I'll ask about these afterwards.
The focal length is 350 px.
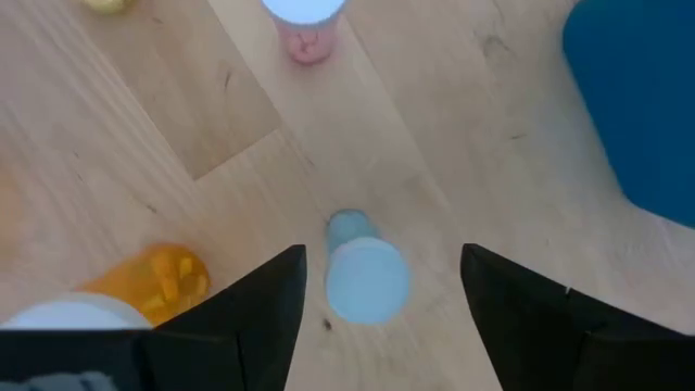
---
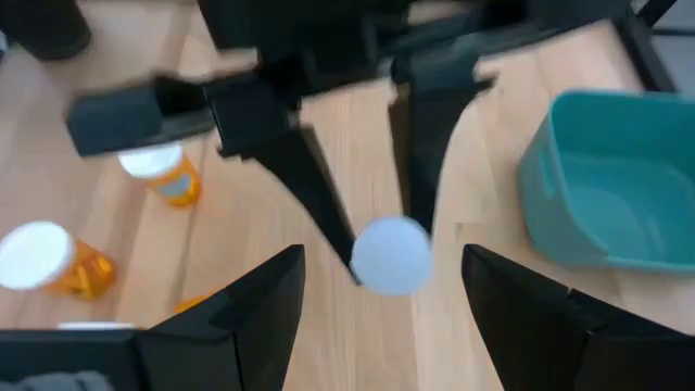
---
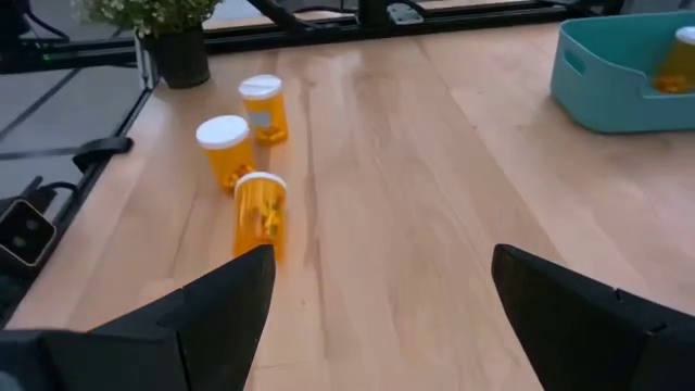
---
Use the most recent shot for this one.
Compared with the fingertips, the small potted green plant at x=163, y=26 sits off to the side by 23.5 cm to the left.
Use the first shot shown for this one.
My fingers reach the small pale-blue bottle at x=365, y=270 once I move 0.6 cm to the left, 0.2 cm down and 0.5 cm back.
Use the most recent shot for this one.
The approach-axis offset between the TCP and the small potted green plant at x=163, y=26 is 36.8 cm.
